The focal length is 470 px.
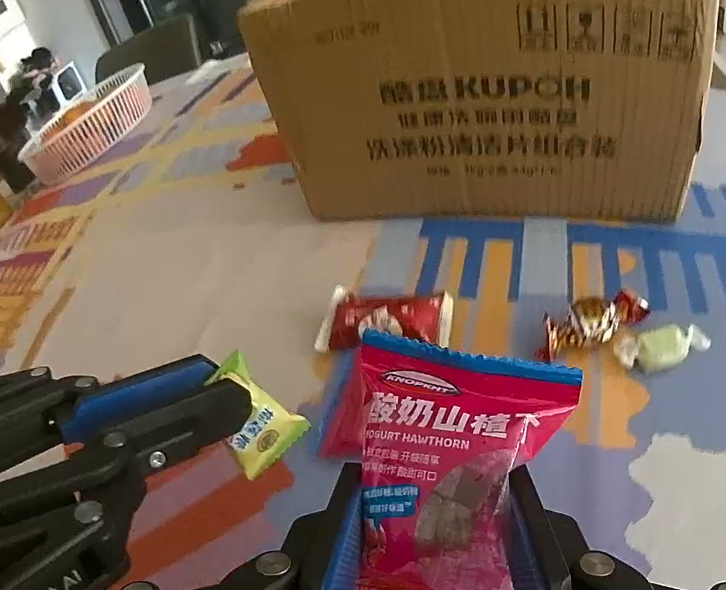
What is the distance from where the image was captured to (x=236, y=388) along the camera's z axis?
0.455 ft

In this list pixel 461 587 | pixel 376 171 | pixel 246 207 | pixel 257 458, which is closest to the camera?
pixel 461 587

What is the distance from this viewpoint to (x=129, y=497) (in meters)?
0.093

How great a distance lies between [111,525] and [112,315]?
0.925 feet

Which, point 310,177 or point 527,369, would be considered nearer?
point 527,369

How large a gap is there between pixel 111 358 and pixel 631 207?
0.344 meters

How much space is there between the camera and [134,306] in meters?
0.321

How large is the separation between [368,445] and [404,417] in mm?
11

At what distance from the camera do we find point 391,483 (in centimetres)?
9.9

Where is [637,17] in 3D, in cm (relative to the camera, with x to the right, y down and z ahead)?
(11.0, -12.5, 15.1)

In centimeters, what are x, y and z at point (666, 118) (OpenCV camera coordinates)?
(14.3, -9.2, 18.3)

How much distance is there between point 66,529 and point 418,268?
0.719 ft

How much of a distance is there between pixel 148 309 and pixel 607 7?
0.326 meters

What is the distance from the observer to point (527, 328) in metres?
0.215

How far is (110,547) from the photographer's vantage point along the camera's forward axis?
77 mm

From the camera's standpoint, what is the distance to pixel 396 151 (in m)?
0.251

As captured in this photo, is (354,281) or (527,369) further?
(354,281)

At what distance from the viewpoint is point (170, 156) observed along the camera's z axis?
0.495 m

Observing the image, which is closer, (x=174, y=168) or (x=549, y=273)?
(x=549, y=273)

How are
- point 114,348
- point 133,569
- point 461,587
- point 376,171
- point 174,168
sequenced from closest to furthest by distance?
point 461,587 → point 133,569 → point 376,171 → point 114,348 → point 174,168

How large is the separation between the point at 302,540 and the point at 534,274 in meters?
0.195

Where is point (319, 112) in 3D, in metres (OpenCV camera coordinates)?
(-0.026, -0.099, 0.241)

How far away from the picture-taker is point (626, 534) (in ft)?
0.456
